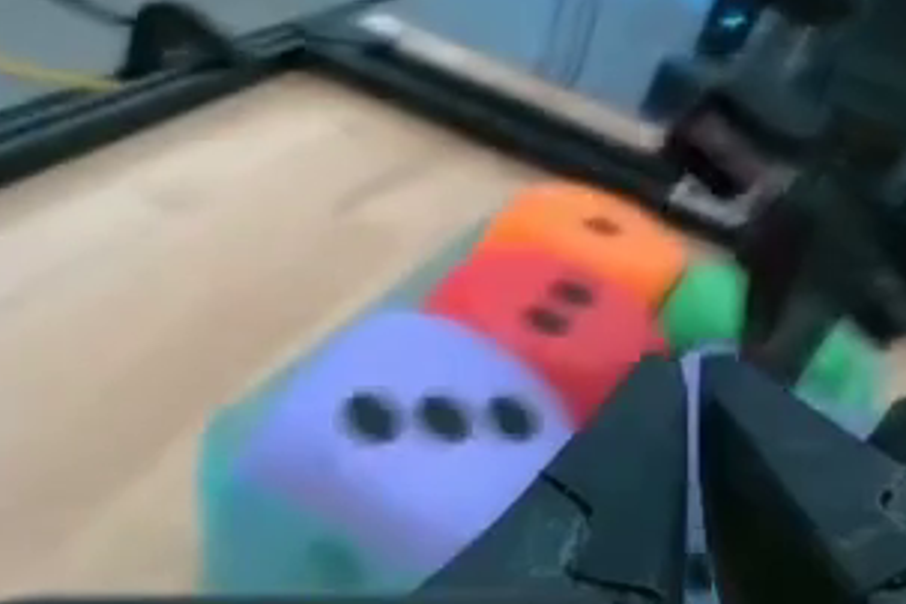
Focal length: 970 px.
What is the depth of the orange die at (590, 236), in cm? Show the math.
True size: about 8.1 cm
Edges: (505, 208), (683, 268)
Apparent size = sqrt((683 - 505)^2 + (268 - 208)^2) = 188 px
Distance from the camera = focal length * true size / apparent size = 970 * 8.1 / 188 = 41.8 cm
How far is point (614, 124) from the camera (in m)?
0.77
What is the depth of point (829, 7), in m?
1.01
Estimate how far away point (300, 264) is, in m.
0.47
